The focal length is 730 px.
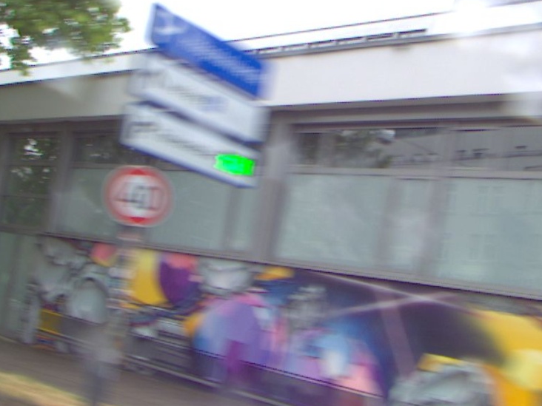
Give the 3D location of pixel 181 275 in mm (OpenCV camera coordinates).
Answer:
(-1683, 1319, 13704)

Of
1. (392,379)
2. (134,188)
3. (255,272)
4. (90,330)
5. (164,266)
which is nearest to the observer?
(134,188)

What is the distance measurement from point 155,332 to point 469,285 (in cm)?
626

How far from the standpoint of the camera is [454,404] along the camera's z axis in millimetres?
9614

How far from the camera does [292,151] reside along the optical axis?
42.4 ft

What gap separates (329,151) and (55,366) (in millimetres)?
6206

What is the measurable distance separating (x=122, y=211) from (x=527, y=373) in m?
5.46

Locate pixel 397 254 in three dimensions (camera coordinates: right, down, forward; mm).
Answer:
(1936, 748, 11104)

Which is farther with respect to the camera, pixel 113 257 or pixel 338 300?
pixel 113 257

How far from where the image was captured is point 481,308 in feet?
31.9

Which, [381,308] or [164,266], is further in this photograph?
[164,266]

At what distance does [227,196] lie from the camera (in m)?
13.8

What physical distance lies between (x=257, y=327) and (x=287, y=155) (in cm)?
290

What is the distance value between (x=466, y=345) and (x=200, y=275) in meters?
5.41

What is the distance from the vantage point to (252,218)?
13.3 metres

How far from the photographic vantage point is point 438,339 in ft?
32.8

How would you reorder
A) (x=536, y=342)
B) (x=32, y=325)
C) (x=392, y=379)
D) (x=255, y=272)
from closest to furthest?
1. (x=536, y=342)
2. (x=392, y=379)
3. (x=255, y=272)
4. (x=32, y=325)

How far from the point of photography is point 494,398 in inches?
367

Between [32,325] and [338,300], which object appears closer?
[338,300]

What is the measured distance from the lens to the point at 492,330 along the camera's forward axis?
9.53 meters

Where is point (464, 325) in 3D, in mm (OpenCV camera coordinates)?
(2641, 1605, 9803)

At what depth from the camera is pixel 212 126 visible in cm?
812

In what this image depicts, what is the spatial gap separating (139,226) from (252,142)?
5.78 ft
